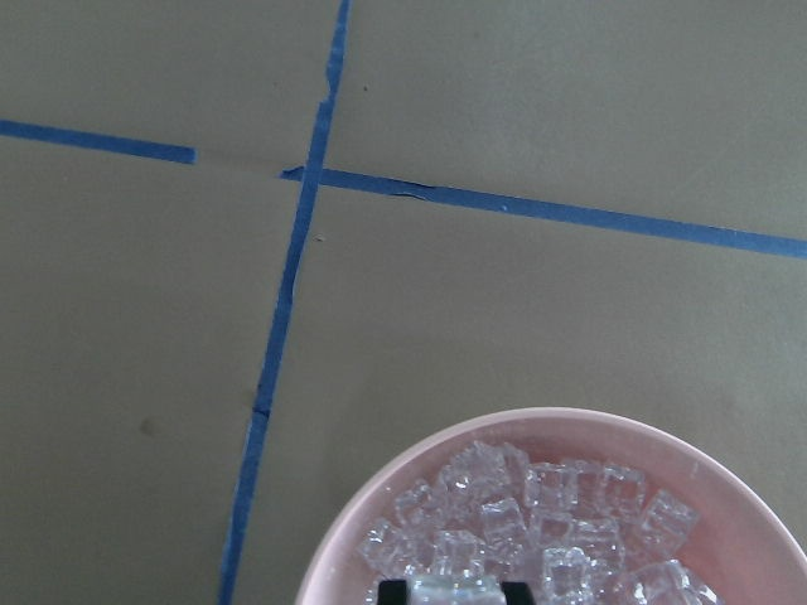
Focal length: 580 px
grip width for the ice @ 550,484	2.3 cm.
